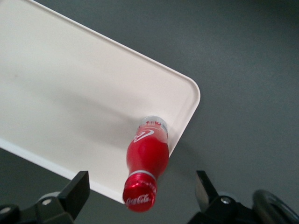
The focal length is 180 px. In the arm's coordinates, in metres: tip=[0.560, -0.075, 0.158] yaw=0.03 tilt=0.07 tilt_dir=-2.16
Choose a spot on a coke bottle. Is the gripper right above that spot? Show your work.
Coke bottle: at (147, 154)
Going straight down, the gripper lands at: (141, 168)
Error right in the picture ≈ 0.004 m
Error up in the picture ≈ 0.002 m
Picture right, in the arm's axes = (cos(yaw), sin(yaw)) = (cos(0.03), sin(0.03)) = (1.000, 0.030)
Picture up, in the arm's axes = (-sin(yaw), cos(yaw)) = (-0.030, 1.000)
Move = error right * picture right + error up * picture up = 0.004 * (1.000, 0.030) + 0.002 * (-0.030, 1.000) = (0.004, 0.002) m
New position = tip + move = (0.560, -0.075) + (0.004, 0.002) = (0.564, -0.073) m
Length of the move = sqrt(0.004^2 + 0.002^2) = 0.004 m
Lined up (within 0.02 m)? 0.004 < 0.02, so yes
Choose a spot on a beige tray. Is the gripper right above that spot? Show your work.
Beige tray: at (66, 103)
Going straight down, the gripper lands at: (141, 168)
Error right in the picture ≈ -0.148 m
Error up in the picture ≈ 0.041 m
Picture right, in the arm's axes = (cos(yaw), sin(yaw)) = (cos(0.03), sin(0.03)) = (1.000, 0.030)
Picture up, in the arm's axes = (-sin(yaw), cos(yaw)) = (-0.030, 1.000)
Move = error right * picture right + error up * picture up = -0.148 * (1.000, 0.030) + 0.041 * (-0.030, 1.000) = (-0.149, 0.037) m
New position = tip + move = (0.560, -0.075) + (-0.149, 0.037) = (0.411, -0.038) m
Length of the move = sqrt((-0.149)^2 + 0.037^2) = 0.154 m
Lined up (within 0.02 m)? 0.154 >= 0.02, so no
